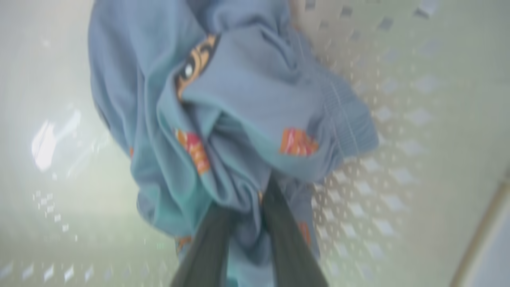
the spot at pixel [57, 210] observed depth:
0.130 meters
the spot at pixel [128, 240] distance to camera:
0.144 meters
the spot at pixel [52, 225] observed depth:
0.130 meters
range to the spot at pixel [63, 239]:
0.132 meters
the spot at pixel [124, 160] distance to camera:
0.134 meters
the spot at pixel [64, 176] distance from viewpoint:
0.128 meters
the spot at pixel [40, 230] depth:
0.128 meters
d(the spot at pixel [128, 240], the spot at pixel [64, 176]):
0.064 meters
